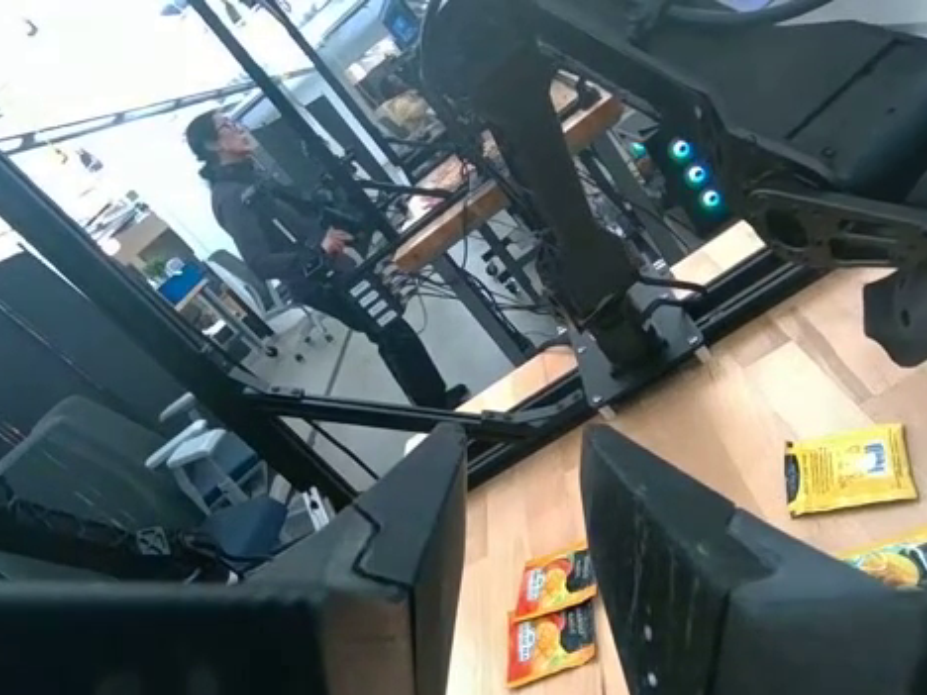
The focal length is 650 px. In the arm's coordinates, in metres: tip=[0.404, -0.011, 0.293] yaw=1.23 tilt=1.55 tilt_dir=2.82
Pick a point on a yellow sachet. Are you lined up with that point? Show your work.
Yellow sachet: pixel (848, 468)
Going straight down, the gripper lands: below the image
Error right in the image: about 0.086 m
Error up in the image: about 0.267 m
Image right, in the arm's axes = (cos(yaw), sin(yaw)) = (cos(1.23), sin(1.23)) = (0.334, 0.942)
Image up, in the arm's axes = (-sin(yaw), cos(yaw)) = (-0.942, 0.334)
Move = error right * image right + error up * image up = 0.086 * (0.334, 0.942) + 0.267 * (-0.942, 0.334) = (-0.223, 0.170) m
Target = tip + move = (0.404, -0.011) + (-0.223, 0.170) = (0.181, 0.159) m
Length of the move = sqrt((-0.223)^2 + 0.170^2) = 0.280 m
Lined up (within 0.02 m)? 0.280 >= 0.02, so no
